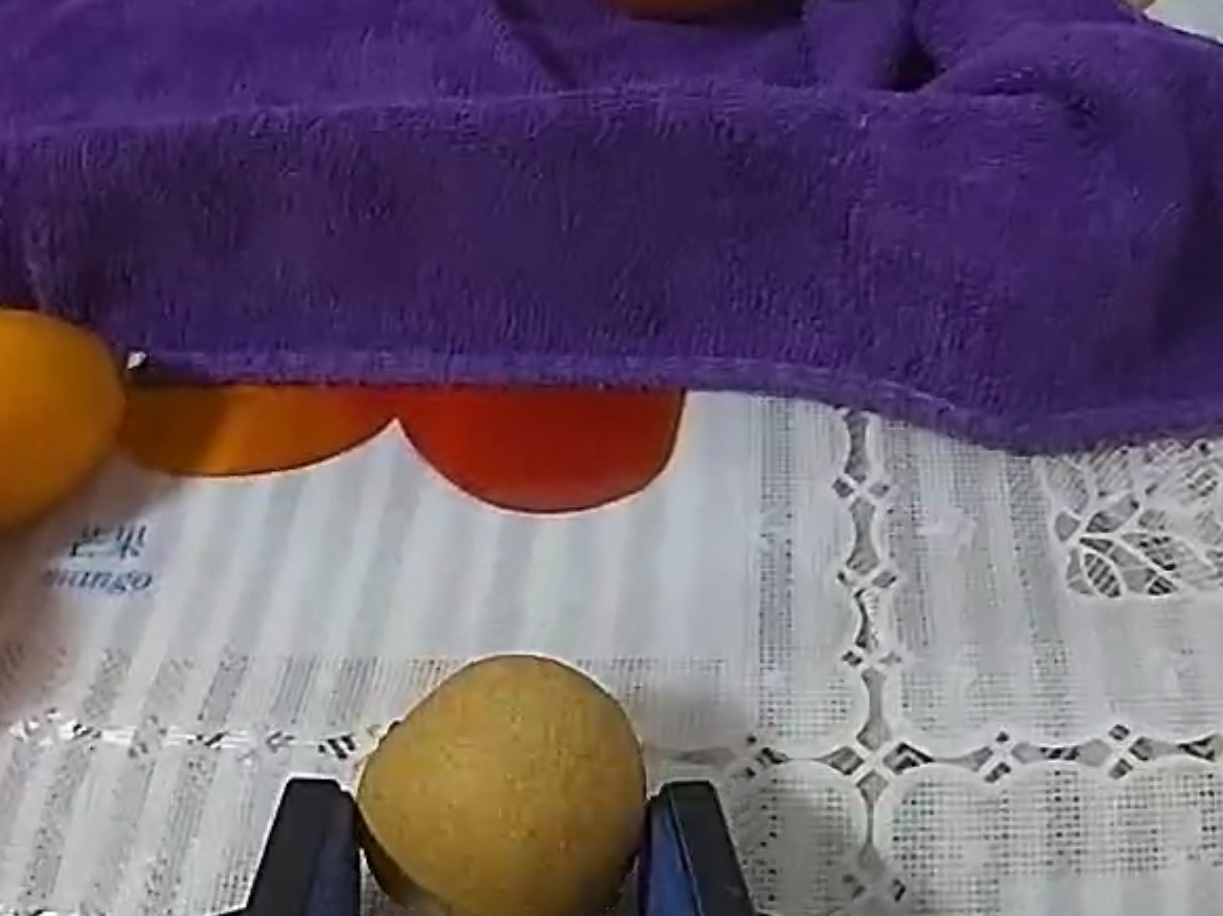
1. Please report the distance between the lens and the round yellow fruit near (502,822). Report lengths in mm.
108
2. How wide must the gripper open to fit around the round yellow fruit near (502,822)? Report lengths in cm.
2.6
